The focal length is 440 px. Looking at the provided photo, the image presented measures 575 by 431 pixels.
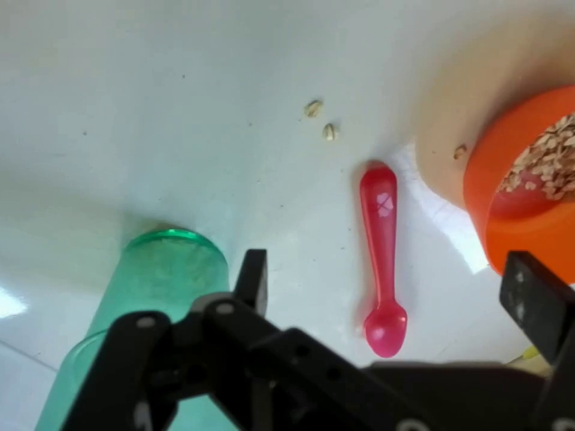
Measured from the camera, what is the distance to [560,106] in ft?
0.67

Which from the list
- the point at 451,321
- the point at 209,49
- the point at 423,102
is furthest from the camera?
the point at 451,321

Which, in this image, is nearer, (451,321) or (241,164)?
(241,164)

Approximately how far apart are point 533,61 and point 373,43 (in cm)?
9.0

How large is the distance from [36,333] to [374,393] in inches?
11.39

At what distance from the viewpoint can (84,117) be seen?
0.22m

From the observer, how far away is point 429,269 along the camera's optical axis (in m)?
0.30

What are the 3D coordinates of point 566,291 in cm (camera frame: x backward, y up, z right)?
(-12.4, -2.2, 8.0)

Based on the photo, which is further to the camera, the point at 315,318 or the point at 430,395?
the point at 315,318

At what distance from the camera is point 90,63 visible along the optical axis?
0.20 meters

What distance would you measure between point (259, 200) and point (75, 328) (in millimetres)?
157

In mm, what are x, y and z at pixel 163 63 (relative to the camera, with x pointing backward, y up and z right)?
(-208, 71, -58)

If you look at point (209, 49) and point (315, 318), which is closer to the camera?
point (209, 49)

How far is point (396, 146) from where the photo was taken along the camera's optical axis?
0.25 meters

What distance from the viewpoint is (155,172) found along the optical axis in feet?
0.78

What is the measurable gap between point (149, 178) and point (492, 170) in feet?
0.59

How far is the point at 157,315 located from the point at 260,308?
0.04 m

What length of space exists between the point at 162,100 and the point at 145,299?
0.10m

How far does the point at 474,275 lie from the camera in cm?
31.4

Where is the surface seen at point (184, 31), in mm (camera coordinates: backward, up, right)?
(-202, 84, -47)

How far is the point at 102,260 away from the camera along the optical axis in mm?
266

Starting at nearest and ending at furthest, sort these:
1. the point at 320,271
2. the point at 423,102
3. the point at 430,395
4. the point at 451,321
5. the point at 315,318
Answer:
the point at 430,395, the point at 423,102, the point at 320,271, the point at 315,318, the point at 451,321

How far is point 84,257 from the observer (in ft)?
0.86
